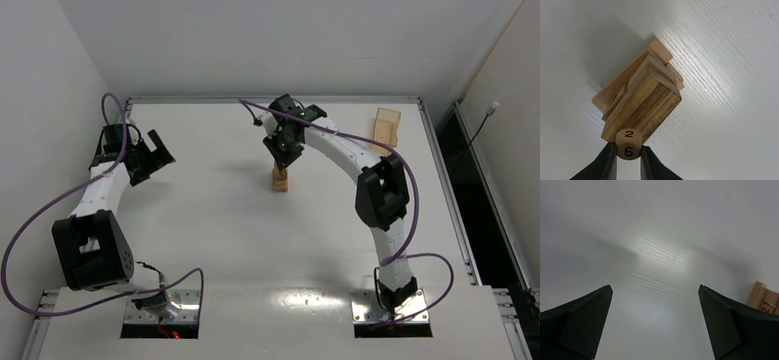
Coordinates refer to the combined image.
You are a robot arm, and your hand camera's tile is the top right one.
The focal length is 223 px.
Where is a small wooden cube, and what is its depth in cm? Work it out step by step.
Position in the image: (629, 143)
Endpoints: (628, 128), (628, 160)
Size in pixels = 160 - 128 = 32 px
True size ≈ 2.1 cm
Distance = focal length * true size / size in pixels = 223 * 2.1 / 32 = 14.6 cm
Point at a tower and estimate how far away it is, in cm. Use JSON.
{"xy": [641, 99], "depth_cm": 15.1}
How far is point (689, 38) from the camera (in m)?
0.21
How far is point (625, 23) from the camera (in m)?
0.21
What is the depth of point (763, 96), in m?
0.23
